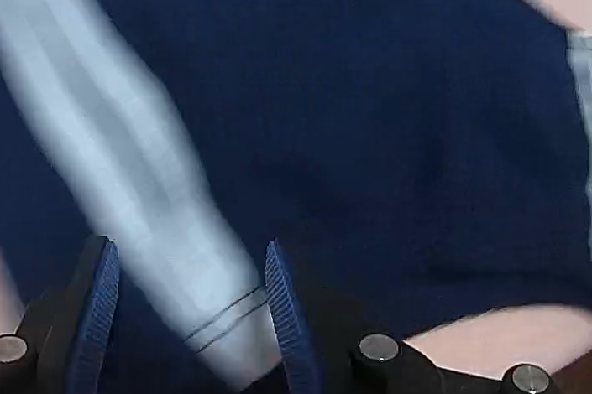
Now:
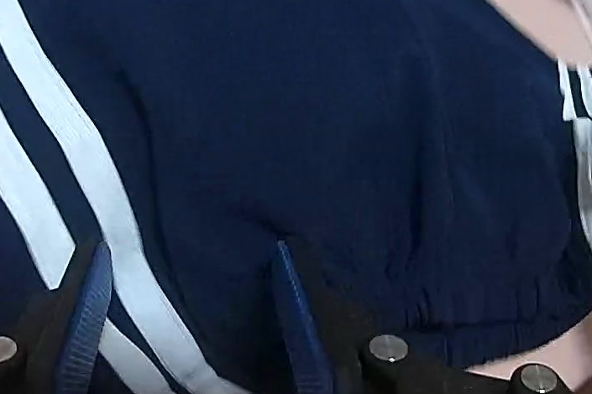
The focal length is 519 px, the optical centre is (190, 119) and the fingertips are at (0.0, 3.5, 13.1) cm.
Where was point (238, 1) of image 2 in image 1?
out of view
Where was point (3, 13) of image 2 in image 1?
[66, 8]
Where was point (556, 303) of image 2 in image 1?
[568, 260]
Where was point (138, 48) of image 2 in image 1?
[190, 42]
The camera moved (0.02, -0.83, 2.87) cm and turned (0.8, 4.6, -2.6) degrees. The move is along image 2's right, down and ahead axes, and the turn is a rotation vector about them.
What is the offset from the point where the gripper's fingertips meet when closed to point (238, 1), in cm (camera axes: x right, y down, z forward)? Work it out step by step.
Same point in image 1: out of view, so can't triangulate
Depth ≈ 17.3 cm
Right of the camera = (x − centre x) × depth ÷ focal length = (238 − 190) × 17.3 ÷ 519 = 1.6 cm
Down from the camera = (y − centre y) × depth ÷ focal length = (1 − 119) × 17.3 ÷ 519 = -3.9 cm
From the fingertips = (right, down, depth) − fingertips = (1.6, -3.9, 17.3) − (0.0, 3.5, 13.1) = (1.6, -7.4, 4.2) cm
Between the fingers? no
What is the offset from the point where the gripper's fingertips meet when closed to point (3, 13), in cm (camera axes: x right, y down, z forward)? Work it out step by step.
Same point in image 1: (66, 8)
Lens distortion: too large to triangulate
Depth ≈ 15.1 cm
Right of the camera ≈ -5.8 cm
Down from the camera ≈ -3.3 cm
From the fingertips = (right, down, depth) − fingertips = (-5.8, -3.3, 15.1) − (0.0, 3.5, 13.1) = (-5.8, -6.8, 2.0) cm
Between the fingers? no
